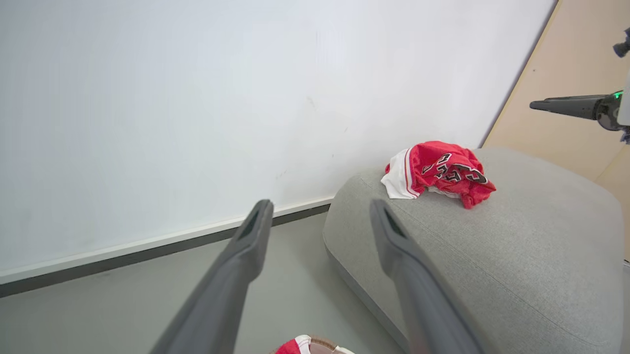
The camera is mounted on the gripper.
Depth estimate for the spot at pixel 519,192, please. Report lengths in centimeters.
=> Around 56.8 cm.
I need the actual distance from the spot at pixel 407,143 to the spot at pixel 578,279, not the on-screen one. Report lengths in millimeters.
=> It's about 773 mm.
